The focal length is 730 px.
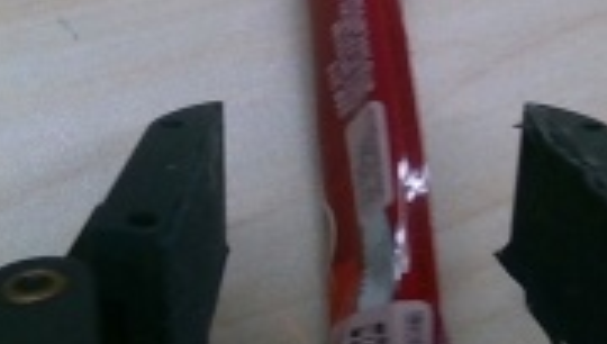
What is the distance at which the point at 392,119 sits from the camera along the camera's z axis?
112mm

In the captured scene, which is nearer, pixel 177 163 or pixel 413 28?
pixel 177 163

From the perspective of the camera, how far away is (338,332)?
4.25 inches

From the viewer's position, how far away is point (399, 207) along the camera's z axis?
107 millimetres

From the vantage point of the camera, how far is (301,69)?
13.3 cm

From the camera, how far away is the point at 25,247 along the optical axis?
11.9 centimetres

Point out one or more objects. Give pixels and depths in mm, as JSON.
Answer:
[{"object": "red sachet", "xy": [372, 180], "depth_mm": 110}]

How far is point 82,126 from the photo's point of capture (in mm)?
126

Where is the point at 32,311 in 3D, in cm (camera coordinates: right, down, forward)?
(-2.4, 1.2, 6.5)

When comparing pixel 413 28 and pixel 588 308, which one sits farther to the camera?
pixel 413 28

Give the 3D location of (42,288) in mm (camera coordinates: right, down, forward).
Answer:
(-24, 11, 69)

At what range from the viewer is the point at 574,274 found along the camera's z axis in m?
0.08

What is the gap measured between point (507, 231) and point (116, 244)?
2.99 inches

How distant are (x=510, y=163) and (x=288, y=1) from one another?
0.167ft

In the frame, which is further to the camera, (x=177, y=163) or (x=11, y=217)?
(x=11, y=217)

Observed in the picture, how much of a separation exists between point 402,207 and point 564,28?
0.06m

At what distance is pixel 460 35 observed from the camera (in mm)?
138
